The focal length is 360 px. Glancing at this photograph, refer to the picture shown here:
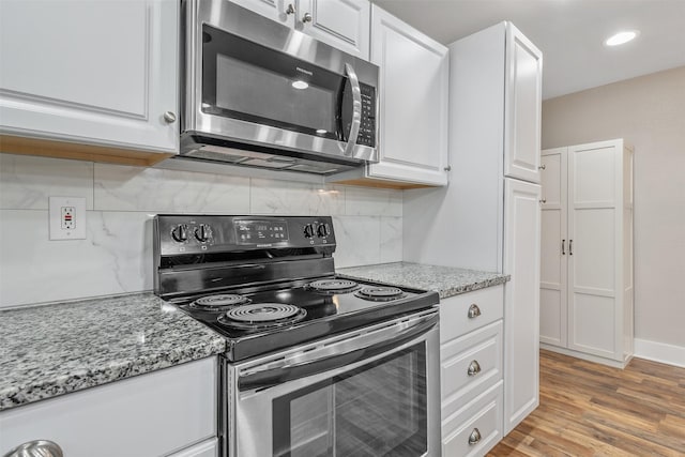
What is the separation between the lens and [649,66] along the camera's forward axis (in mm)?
2992

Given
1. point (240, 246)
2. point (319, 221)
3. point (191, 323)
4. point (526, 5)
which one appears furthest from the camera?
point (526, 5)

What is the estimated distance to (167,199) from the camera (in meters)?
1.35

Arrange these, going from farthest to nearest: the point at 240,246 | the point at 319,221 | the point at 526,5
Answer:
the point at 526,5 → the point at 319,221 → the point at 240,246

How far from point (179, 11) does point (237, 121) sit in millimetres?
348

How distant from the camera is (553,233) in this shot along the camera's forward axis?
329 centimetres

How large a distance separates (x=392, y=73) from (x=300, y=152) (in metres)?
0.67

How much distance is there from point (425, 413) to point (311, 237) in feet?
2.73

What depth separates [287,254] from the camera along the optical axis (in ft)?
5.17

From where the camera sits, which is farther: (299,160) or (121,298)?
(299,160)

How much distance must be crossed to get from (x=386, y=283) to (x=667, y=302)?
9.98ft

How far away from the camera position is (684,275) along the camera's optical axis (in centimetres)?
297

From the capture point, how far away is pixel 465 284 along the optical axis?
60.4 inches

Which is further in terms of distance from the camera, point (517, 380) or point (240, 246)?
point (517, 380)

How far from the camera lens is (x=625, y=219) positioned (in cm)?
300

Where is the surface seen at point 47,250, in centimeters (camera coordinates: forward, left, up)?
(111, 91, -7)

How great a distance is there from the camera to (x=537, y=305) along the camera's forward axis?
212 centimetres

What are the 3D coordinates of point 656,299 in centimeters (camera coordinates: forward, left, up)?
(312, -271, -61)

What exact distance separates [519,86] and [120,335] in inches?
80.3

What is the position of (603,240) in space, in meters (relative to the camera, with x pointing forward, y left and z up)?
(3.00, -2.17, -0.10)

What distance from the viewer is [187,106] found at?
1.06m

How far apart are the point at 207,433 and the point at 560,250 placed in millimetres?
3345

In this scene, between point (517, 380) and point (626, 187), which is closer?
point (517, 380)
